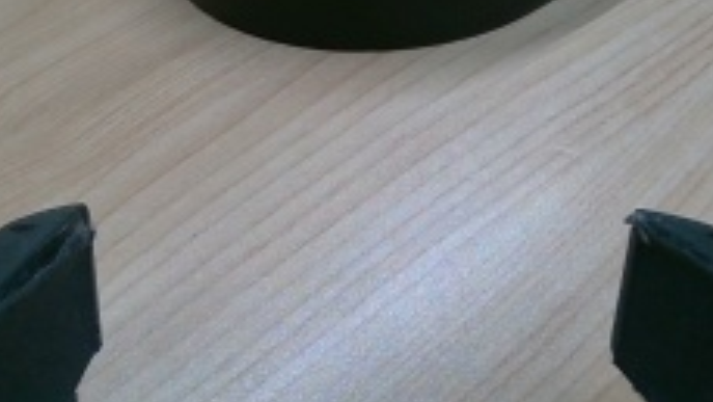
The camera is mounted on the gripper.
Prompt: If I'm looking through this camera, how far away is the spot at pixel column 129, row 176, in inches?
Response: 6.7 in

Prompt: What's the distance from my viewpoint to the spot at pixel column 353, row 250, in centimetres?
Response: 15.5 cm

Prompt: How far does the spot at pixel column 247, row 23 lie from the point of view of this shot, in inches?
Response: 8.1 in

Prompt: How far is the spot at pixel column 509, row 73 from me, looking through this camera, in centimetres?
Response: 19.4 cm

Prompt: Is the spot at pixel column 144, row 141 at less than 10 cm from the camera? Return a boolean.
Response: false

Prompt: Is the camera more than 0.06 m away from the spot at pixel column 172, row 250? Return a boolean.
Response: true

